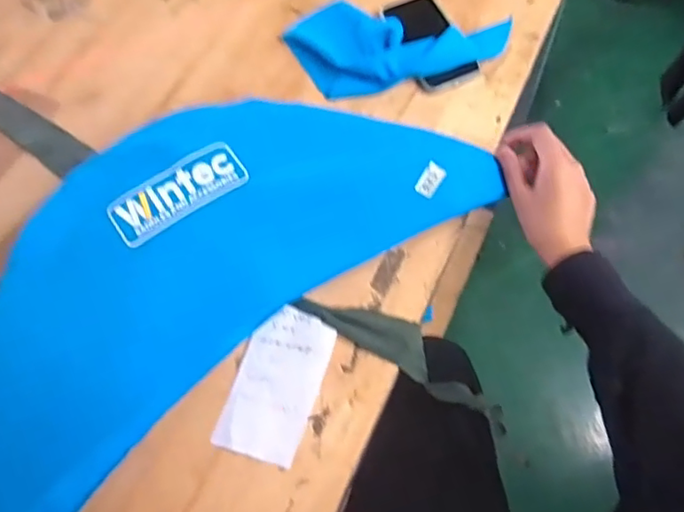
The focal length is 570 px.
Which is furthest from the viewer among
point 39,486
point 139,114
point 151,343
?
point 139,114

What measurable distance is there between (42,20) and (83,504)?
1.949ft

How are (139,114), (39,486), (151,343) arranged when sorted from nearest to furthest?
1. (39,486)
2. (151,343)
3. (139,114)

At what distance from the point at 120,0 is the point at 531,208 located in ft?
1.929

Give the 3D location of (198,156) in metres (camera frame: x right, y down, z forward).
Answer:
(-0.135, -0.093, 0.551)

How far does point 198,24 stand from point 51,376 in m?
0.467

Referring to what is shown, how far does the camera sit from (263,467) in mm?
494

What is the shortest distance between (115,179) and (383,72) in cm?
31.5

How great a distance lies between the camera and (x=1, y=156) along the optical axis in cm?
65.8

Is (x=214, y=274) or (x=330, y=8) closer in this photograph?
(x=214, y=274)

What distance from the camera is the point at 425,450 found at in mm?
558

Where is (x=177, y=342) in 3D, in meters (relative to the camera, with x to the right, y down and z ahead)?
(-0.152, 0.081, 0.535)

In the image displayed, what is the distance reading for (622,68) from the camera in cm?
168.7

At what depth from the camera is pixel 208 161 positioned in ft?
1.798

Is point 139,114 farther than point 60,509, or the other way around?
point 139,114

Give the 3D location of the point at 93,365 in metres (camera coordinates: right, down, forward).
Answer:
(-0.217, 0.096, 0.505)

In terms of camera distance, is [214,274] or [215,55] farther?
[215,55]

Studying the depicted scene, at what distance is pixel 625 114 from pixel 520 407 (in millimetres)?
847

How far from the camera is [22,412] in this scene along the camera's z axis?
0.472 meters

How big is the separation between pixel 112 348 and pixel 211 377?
91 mm

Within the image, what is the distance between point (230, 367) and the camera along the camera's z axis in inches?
21.24

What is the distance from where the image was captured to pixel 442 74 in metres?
0.668

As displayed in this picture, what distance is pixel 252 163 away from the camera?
1.841 feet
